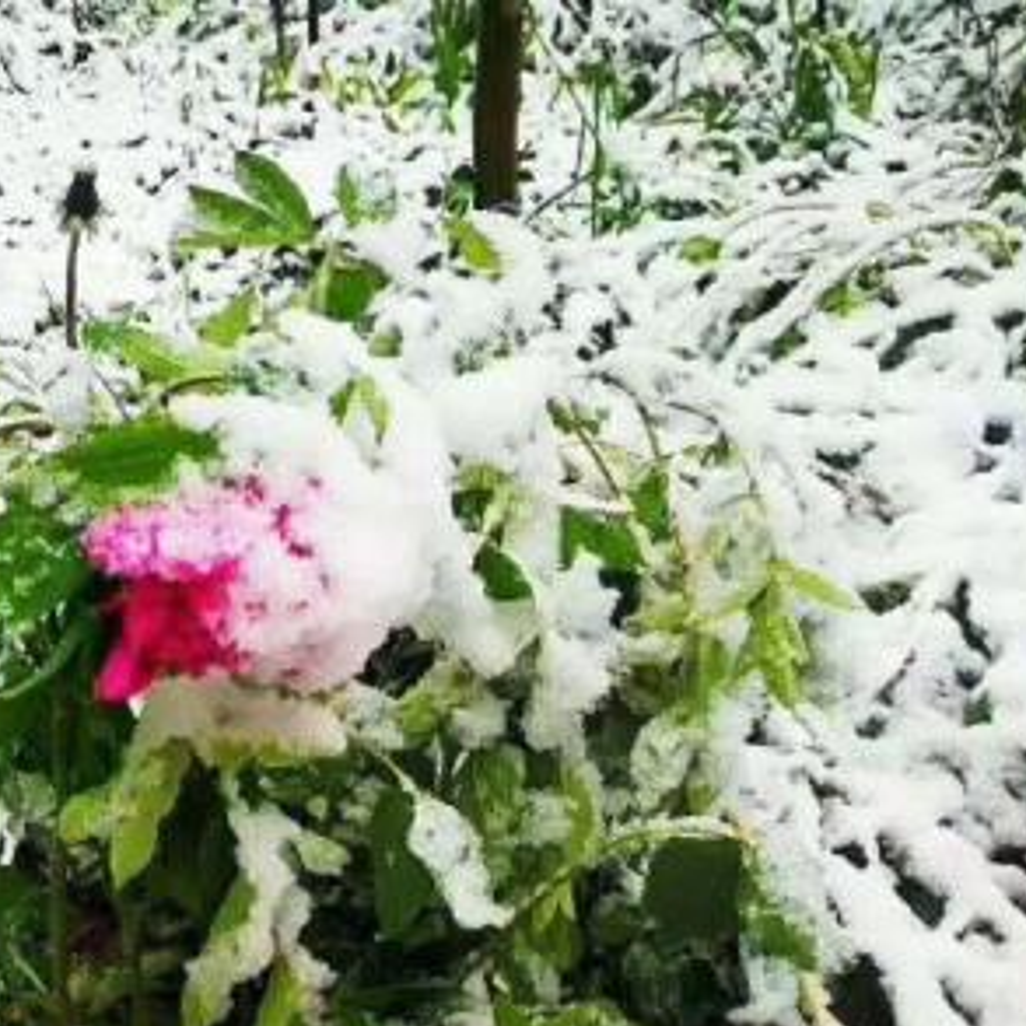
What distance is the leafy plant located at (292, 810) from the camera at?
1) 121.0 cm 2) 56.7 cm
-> 1
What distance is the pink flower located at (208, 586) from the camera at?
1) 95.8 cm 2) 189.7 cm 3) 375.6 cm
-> 1
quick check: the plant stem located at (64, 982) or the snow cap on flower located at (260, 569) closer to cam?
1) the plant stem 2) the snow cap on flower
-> 2
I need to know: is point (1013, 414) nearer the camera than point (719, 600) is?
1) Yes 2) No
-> 2
